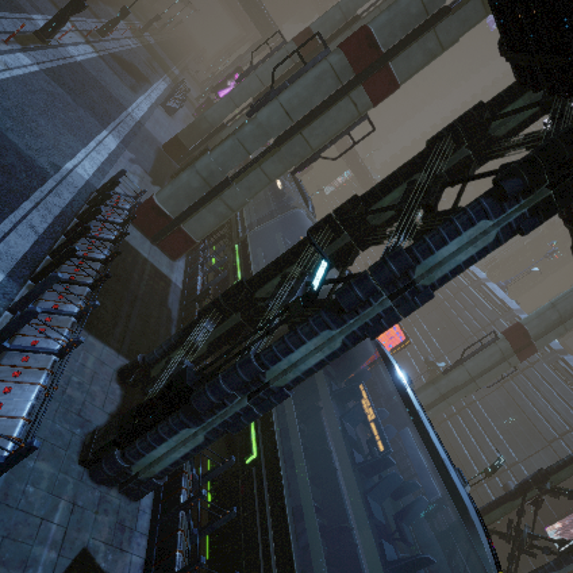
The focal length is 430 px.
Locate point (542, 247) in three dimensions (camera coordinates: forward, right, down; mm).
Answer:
(64967, 41143, -6132)

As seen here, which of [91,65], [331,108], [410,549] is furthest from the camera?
[91,65]

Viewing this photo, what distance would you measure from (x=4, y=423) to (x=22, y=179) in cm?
778

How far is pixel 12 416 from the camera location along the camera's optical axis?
6794 mm

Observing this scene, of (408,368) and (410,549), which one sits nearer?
(410,549)

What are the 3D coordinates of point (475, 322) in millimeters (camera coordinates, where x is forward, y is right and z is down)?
(38703, 17805, 3395)

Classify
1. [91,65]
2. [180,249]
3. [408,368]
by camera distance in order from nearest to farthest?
[180,249] → [91,65] → [408,368]

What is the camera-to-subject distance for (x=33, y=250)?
35.1 feet

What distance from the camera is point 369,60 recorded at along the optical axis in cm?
1396

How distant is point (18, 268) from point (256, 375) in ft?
20.0

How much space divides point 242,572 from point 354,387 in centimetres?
412

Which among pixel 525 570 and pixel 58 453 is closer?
pixel 58 453

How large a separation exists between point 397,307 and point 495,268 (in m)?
65.0

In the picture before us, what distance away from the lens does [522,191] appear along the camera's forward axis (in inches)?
243

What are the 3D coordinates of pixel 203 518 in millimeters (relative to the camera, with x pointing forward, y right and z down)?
(10870, -1982, 5730)

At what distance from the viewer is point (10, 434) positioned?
21.5 ft

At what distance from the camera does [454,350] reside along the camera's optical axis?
126 ft

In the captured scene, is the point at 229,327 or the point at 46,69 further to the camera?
the point at 46,69

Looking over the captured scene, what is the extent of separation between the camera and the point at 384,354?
1090 cm

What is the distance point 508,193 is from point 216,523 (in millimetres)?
7906

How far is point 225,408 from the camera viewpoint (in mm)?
7526

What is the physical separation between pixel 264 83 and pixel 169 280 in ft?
45.0

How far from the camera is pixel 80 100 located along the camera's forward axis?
19.3 metres
